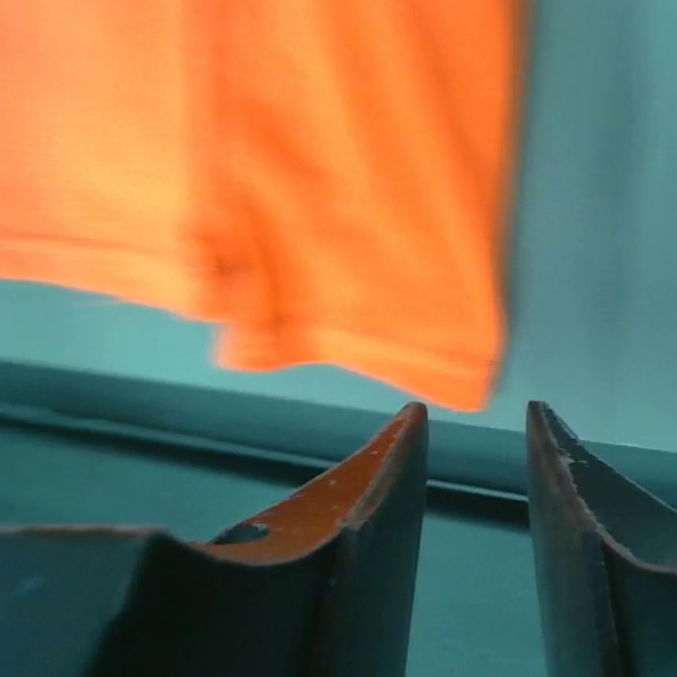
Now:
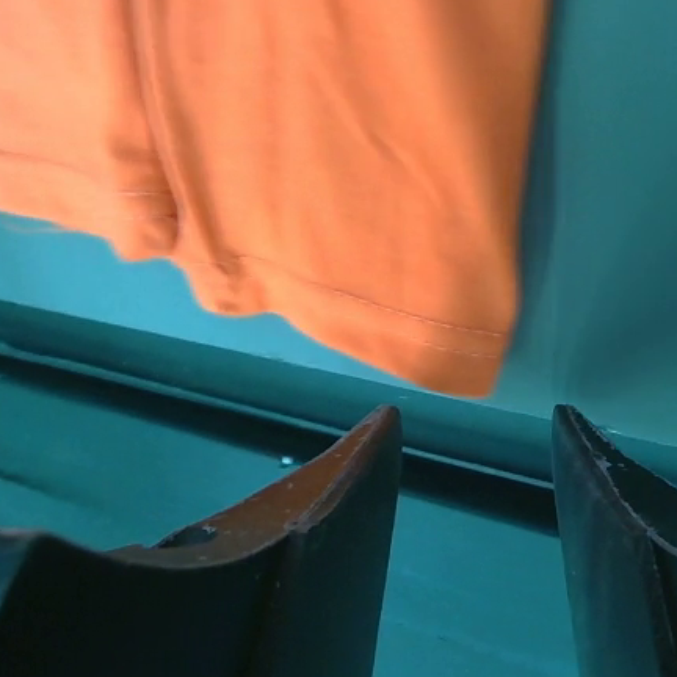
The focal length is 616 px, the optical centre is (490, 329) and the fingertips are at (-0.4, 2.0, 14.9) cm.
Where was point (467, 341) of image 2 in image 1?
[463, 366]
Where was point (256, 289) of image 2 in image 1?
[302, 336]
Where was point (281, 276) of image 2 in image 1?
[324, 325]
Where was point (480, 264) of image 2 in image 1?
[474, 307]
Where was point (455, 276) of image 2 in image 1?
[454, 318]
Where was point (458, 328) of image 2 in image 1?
[456, 356]
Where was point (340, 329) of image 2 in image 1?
[369, 362]
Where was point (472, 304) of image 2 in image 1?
[468, 338]
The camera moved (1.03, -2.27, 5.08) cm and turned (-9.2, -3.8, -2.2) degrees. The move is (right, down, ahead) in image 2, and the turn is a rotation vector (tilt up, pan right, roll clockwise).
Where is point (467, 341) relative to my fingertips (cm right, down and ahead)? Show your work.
In image 1: (463, 366)
Lens distortion: small
Corrected for the turn = (463, 366) rotated by (9.2, 3.8, 2.2) degrees = (504, 267)
Parallax in y = 267 - 341 = -74 px
Pixels from centre = 267 - 329 = -62 px
Depth = (focal length * move down - pixels from centre * move ahead) / parallax = (616 * (-2.27) - (-62) * 5.08) / (-74) = (-1398.32 - (-314.96)) / (-74) = -1083.36 / (-74) = 14.6 cm
Right of the camera = (x - centre x) * depth / focal length = (467 - 490) * 14.6 / 616 = -0.5 cm
Down from the camera = (y - centre y) * depth / focal length = (341 - 329) * 14.6 / 616 = 0.3 cm
Offset = (right, down, depth) - fingertips = (-0.5, 0.3, 14.6) - (-0.4, 2.0, 14.9) = (-0.1, -1.7, -0.3) cm
Between the fingers? maybe
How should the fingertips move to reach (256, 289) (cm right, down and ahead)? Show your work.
In image 1: (302, 336)
Lens distortion: small
Corrected for the turn = (302, 336) rotated by (9.2, 3.8, 2.2) degrees = (346, 231)
Parallax in x = 346 - 256 = 90 px
Pixels from centre = 346 - 490 = -144 px
Depth = (focal length * move right - pixels from centre * move ahead) / parallax = (616 * 1.03 - (-144) * 5.08) / 90 = (634.48 - (-731.52)) / 90 = 1366 / 90 = 15.2 cm
Right of the camera = (x - centre x) * depth / focal length = (256 - 490) * 15.2 / 616 = -5.8 cm
Down from the camera = (y - centre y) * depth / focal length = (289 - 329) * 15.2 / 616 = -1.0 cm
Offset = (right, down, depth) - fingertips = (-5.8, -1.0, 15.2) - (-0.4, 2.0, 14.9) = (-5.4, -3.0, 0.3) cm
Between the fingers? no
